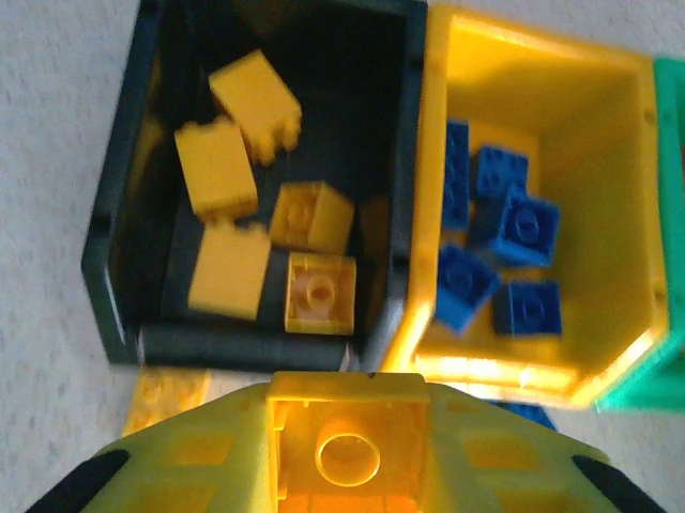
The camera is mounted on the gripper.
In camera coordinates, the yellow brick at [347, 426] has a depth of 0.07 meters.
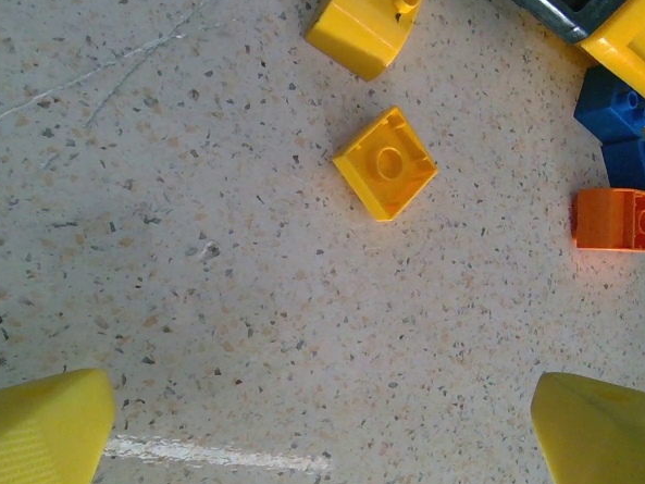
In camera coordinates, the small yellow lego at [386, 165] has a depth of 0.16 meters.
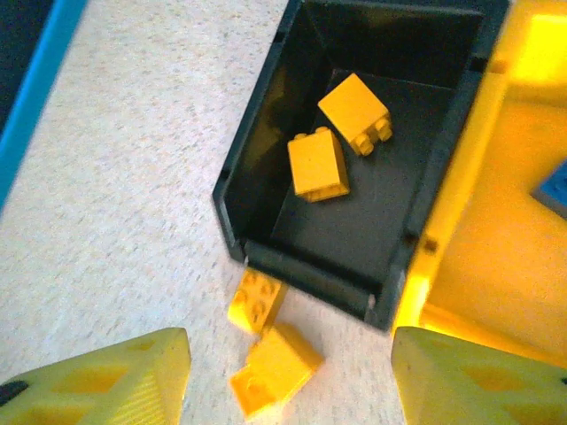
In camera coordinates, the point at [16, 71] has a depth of 0.46 meters.
